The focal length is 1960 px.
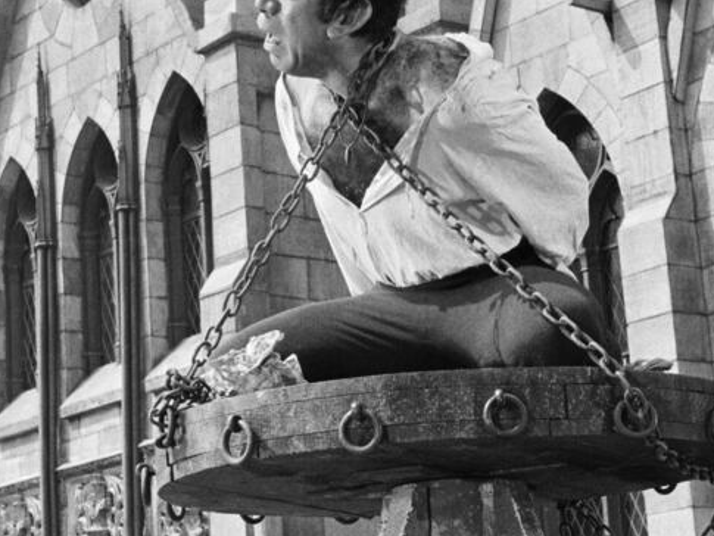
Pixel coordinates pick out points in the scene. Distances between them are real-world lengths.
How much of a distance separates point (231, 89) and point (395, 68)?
12.9 m

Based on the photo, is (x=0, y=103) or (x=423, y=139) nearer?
(x=423, y=139)

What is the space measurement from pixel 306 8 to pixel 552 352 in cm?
130

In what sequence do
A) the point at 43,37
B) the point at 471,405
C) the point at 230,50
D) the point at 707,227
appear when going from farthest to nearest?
the point at 43,37 > the point at 230,50 > the point at 707,227 > the point at 471,405

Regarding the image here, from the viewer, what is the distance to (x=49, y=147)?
22.4 meters

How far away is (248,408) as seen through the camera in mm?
5337

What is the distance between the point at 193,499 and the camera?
5937 mm

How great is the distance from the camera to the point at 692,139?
15464mm

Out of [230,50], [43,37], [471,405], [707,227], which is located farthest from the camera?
[43,37]

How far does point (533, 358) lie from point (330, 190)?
3.10 feet

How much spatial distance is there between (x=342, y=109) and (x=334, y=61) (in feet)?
0.56

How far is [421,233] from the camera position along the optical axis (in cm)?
564

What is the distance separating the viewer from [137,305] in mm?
20544

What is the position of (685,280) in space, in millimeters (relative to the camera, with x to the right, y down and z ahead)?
(2520, 96, 15084)

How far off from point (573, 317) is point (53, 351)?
1699 centimetres

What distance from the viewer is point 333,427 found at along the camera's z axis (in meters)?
5.17

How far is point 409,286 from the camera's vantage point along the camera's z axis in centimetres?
572

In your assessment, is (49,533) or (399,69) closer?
(399,69)

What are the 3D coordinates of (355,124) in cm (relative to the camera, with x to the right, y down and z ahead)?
(0, -43, 581)

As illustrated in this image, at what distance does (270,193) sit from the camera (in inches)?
733

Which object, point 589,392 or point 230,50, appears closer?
point 589,392

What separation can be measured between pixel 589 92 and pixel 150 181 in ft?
19.5

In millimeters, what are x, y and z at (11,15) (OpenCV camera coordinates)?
(-4186, -3055, 23622)
